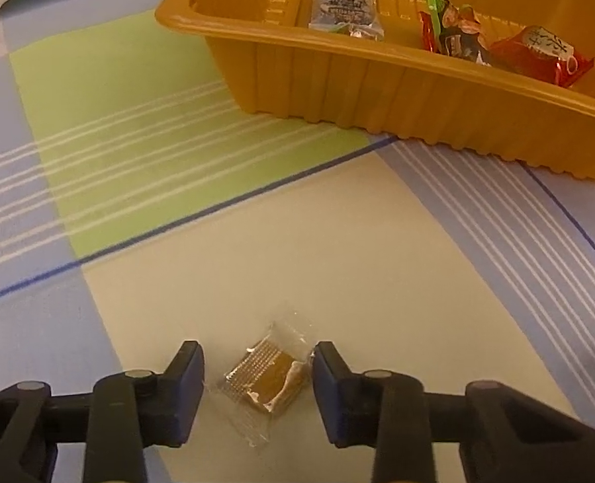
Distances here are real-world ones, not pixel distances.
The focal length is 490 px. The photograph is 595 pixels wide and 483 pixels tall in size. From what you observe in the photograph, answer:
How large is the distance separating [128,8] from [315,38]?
0.637 feet

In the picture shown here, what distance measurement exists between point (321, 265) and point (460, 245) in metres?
0.065

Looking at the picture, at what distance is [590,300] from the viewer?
0.203 meters

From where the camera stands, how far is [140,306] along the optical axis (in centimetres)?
18.0

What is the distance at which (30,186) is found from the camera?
0.205 meters

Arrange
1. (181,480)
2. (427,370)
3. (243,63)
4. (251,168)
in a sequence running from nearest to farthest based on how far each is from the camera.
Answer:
(181,480) < (427,370) < (243,63) < (251,168)

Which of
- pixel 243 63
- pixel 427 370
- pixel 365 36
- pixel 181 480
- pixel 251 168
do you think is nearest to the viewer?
pixel 181 480

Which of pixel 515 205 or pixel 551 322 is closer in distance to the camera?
pixel 551 322

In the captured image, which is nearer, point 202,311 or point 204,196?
point 202,311

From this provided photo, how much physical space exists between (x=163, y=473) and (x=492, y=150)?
210 millimetres

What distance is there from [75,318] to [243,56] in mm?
126

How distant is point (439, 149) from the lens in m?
0.246

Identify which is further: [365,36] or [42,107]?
[365,36]

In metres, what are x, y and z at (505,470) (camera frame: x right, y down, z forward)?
(0.032, 0.034, 0.064)

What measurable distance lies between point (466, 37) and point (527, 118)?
0.075 metres

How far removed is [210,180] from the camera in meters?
0.218

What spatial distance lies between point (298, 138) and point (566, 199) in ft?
0.484

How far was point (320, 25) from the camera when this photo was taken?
25.9cm

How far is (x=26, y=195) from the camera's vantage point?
20.2 cm

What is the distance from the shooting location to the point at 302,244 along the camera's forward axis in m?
0.204

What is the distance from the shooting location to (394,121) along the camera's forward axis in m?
0.228

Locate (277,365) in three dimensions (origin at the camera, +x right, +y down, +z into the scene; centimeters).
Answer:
(-0.6, 4.2, 16.5)

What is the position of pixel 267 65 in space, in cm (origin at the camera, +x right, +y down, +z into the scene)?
(-1.2, -7.5, 20.2)
